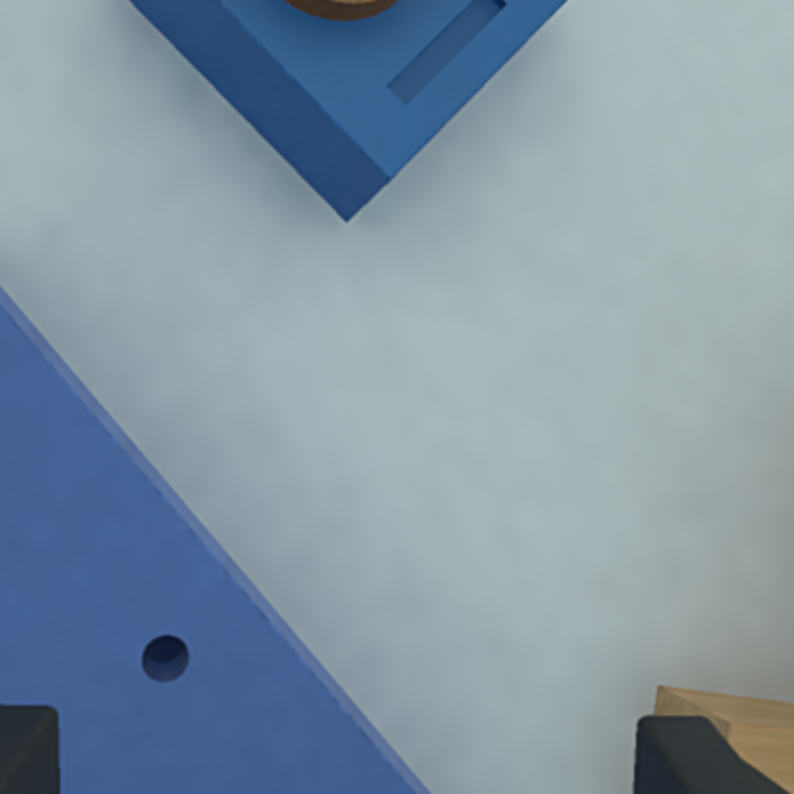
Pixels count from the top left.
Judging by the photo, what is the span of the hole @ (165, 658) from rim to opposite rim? 0.7 cm.
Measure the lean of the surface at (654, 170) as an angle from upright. 90°.
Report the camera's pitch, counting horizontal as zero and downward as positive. 73°.
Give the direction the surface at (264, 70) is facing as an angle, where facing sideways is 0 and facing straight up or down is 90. 0°.
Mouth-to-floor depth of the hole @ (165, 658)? 1.1 cm.
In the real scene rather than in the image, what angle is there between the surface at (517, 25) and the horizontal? 0°.
